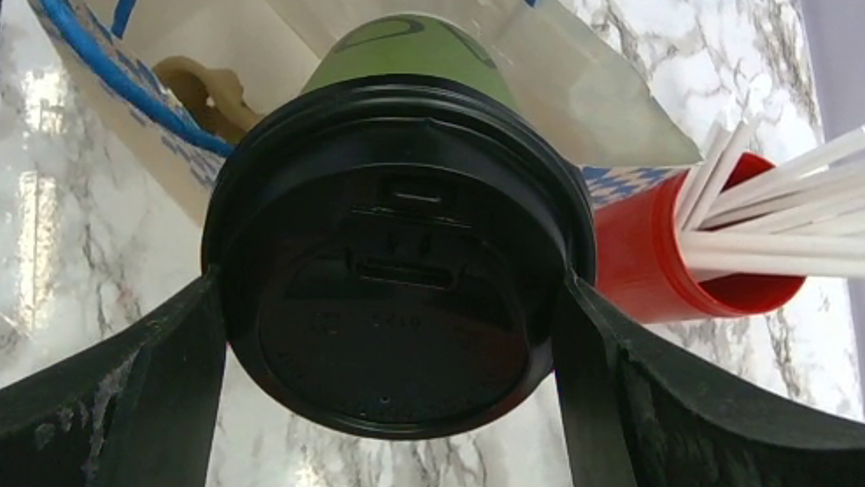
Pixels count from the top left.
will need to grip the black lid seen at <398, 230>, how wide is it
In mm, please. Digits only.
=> 76
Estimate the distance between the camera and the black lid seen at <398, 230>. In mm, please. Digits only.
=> 132
